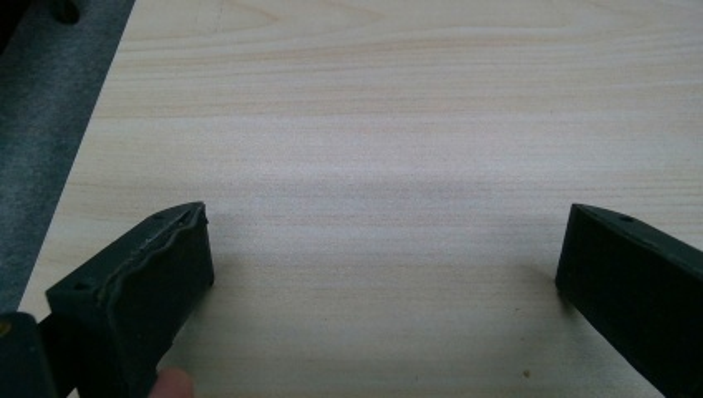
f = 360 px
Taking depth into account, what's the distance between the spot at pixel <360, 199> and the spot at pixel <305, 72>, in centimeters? 5.6 cm
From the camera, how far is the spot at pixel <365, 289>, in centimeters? 9.9 cm
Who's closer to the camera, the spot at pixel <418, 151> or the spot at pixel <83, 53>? The spot at pixel <418, 151>
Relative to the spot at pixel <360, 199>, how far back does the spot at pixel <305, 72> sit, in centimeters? 2.2 cm
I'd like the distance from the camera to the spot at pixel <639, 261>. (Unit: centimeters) 6.7 cm
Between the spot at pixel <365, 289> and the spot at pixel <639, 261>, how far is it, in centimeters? 6.1 cm
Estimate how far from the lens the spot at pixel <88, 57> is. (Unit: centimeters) 92.5 cm
